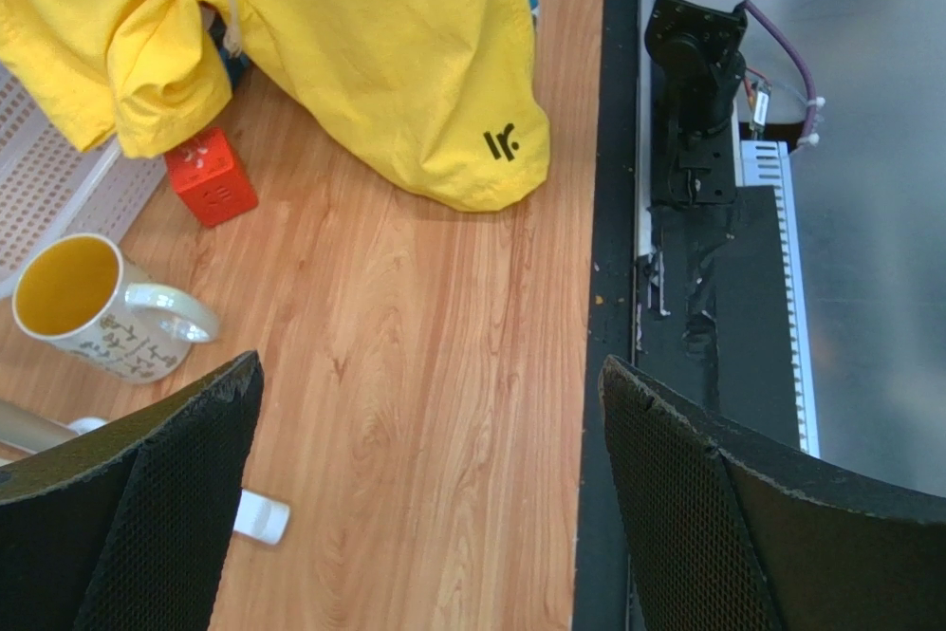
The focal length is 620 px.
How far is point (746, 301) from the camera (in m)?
0.495
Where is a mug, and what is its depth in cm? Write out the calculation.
Position in the image: (122, 321)
Opposite edges: (30, 260), (179, 364)
Size in pixels = √((179 - 30)² + (364 - 260)²) = 182 px
Actual size ≈ 13.9 cm
Distance = focal length · actual size / size in pixels = 620 · 13.9 / 182 = 47.4 cm
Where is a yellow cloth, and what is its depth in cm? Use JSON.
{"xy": [388, 29], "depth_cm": 46.5}
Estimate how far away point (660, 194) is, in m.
0.542
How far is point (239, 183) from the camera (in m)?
0.573
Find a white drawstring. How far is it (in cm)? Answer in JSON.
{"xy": [231, 41], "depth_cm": 54.1}
